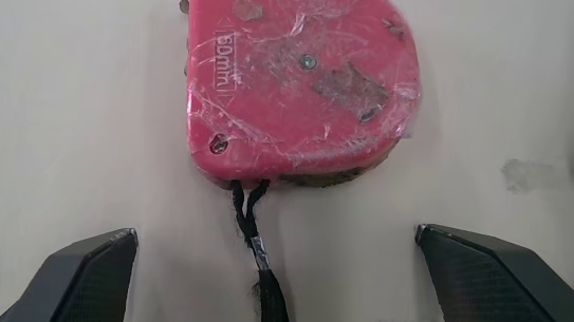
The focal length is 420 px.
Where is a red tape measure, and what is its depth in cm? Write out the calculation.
Position in the image: (299, 74)
Opposite edges: (187, 79), (420, 79)
Span in the image = 420 − 187 = 233 px
Actual span ≈ 5.8 cm
Depth = focal length × actual span ÷ span in the image = 420 × 5.8 ÷ 233 = 10.5 cm
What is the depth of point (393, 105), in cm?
10.1
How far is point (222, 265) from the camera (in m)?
0.103
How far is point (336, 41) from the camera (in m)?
0.107
